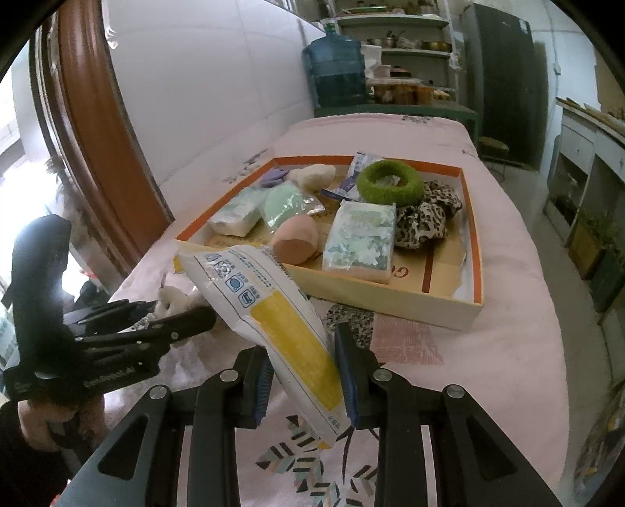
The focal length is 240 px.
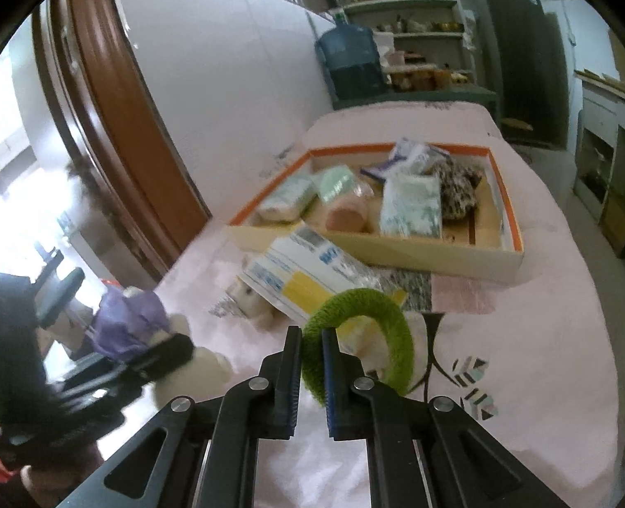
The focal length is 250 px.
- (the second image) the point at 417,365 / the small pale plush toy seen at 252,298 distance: 13 cm.
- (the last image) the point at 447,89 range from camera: 87 cm.
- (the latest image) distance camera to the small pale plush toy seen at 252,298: 20 cm.
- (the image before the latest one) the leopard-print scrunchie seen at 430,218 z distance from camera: 18 cm.
